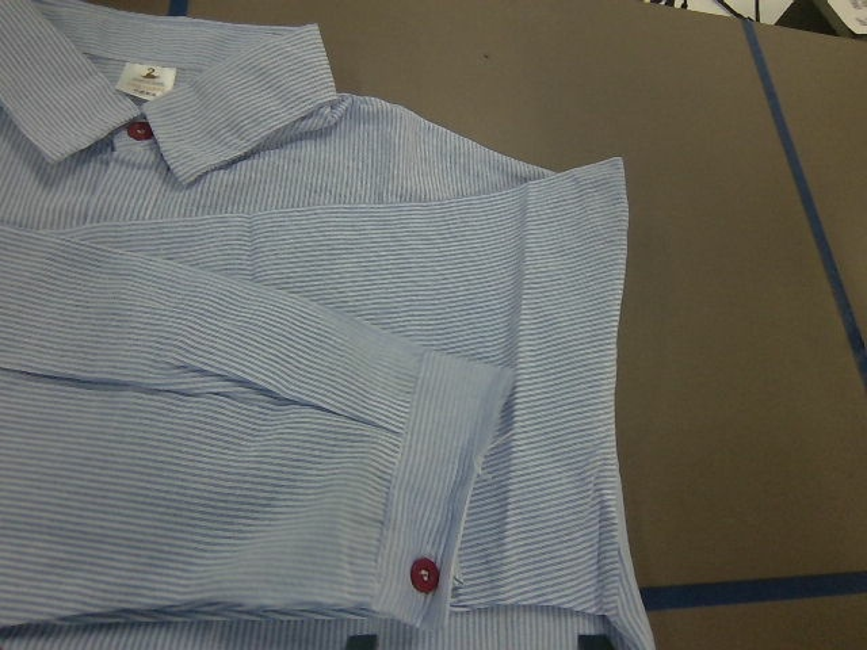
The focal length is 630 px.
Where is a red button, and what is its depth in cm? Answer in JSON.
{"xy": [424, 574], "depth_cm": 24.5}
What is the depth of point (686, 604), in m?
0.282
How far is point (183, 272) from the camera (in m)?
0.293
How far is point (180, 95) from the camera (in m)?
0.326
